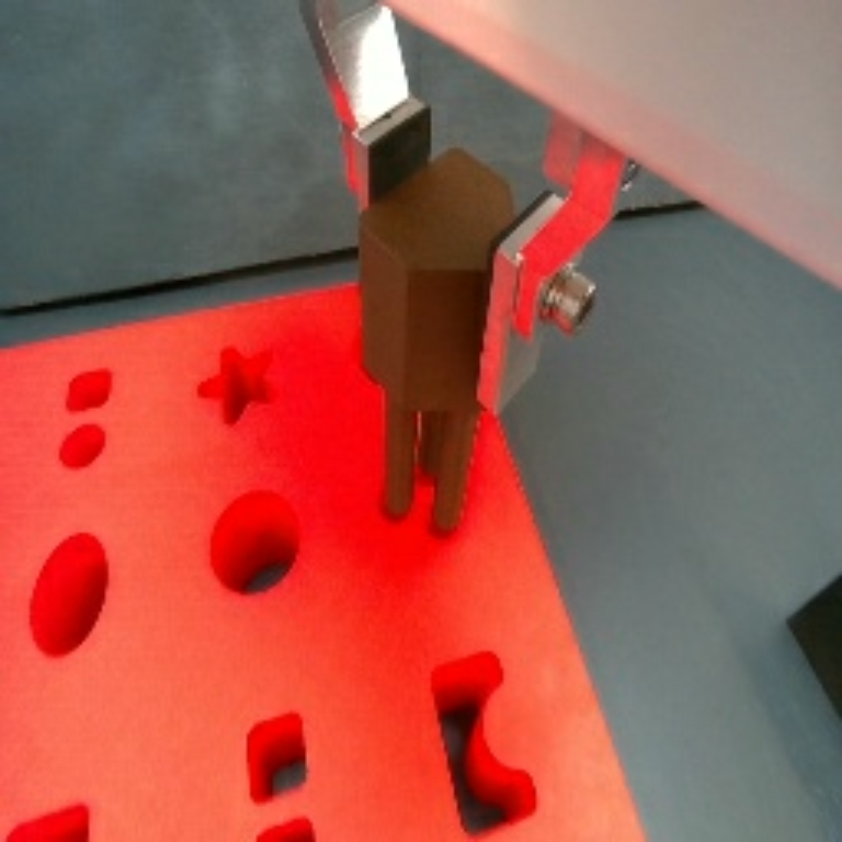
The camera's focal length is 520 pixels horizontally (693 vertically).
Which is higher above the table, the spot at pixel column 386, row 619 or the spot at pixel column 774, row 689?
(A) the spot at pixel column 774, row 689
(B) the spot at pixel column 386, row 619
B

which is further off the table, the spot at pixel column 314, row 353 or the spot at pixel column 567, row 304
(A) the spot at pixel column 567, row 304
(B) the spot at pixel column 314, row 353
A

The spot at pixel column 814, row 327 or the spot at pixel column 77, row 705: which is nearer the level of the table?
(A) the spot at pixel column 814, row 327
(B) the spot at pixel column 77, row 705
A

